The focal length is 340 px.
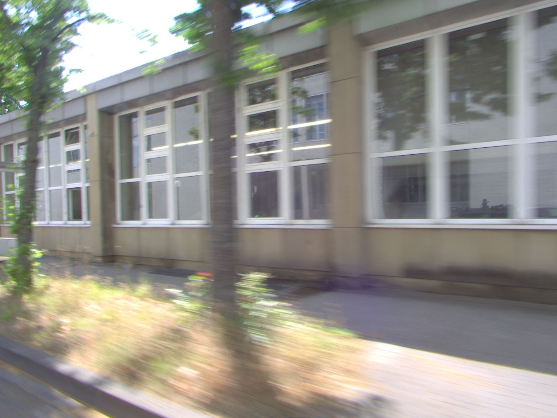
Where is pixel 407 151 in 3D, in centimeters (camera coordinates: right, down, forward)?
(224, -95, 582)

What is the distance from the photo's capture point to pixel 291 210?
23.4 feet

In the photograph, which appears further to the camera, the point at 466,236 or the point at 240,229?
the point at 466,236

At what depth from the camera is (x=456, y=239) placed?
523 centimetres

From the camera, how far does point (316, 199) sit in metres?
13.9

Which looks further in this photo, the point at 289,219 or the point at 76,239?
the point at 76,239

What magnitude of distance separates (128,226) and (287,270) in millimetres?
5316

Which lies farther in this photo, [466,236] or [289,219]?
[289,219]

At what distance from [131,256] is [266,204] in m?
6.52

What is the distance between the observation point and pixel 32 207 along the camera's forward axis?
19.3 ft

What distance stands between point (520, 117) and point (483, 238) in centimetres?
181

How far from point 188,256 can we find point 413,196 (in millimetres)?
6010

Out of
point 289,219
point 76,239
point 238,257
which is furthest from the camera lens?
point 76,239

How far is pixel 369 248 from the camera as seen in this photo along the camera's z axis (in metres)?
6.04

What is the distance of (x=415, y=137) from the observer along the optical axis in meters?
6.08

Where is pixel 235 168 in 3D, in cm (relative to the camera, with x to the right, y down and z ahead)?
(-41, -39, 341)

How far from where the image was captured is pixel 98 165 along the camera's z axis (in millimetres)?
10034

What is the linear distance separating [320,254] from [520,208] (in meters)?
3.36

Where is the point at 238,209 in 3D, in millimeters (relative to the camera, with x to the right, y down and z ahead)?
(-399, 11, 3453)

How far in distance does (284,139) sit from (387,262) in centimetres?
318

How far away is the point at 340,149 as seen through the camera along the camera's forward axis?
5.95 m

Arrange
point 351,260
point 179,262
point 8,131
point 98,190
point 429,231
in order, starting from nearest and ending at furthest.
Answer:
point 429,231
point 351,260
point 179,262
point 98,190
point 8,131

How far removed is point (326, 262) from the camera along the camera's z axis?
21.2 ft
